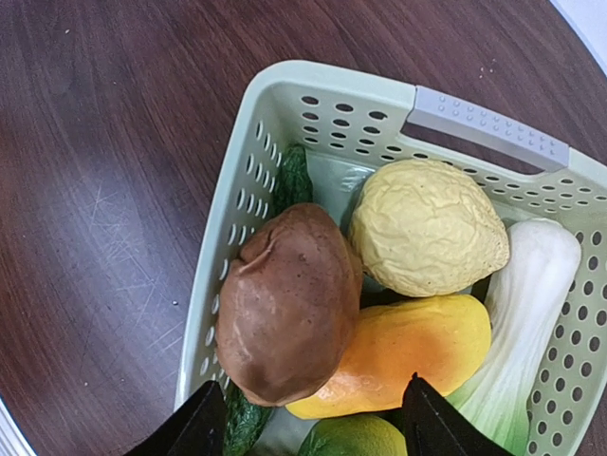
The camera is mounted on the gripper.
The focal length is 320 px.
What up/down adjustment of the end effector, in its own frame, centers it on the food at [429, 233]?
Up: 3.1 cm
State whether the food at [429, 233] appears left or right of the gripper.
Right
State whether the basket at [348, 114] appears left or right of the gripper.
Right
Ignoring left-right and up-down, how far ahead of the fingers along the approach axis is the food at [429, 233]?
5.7 cm
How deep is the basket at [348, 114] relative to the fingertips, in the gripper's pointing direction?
8.1 cm
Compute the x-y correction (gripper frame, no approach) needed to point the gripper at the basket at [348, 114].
Right: 1.6 cm; up: 7.8 cm
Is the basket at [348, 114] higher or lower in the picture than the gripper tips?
Higher
